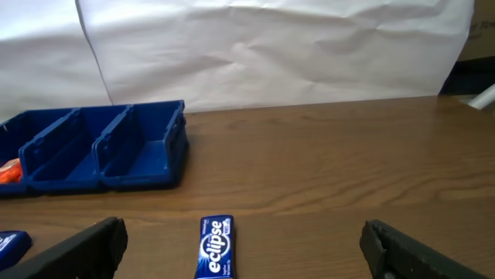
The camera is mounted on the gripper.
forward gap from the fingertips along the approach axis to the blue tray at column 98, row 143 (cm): 22.7
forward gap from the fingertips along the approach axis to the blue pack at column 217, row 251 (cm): 9.9
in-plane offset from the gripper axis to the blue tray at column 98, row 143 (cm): 20.8 left, 9.3 down
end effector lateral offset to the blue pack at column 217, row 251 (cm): 3.1 left
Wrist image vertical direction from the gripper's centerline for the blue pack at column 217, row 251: down
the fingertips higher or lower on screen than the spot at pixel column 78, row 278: higher
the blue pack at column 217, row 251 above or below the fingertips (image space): below
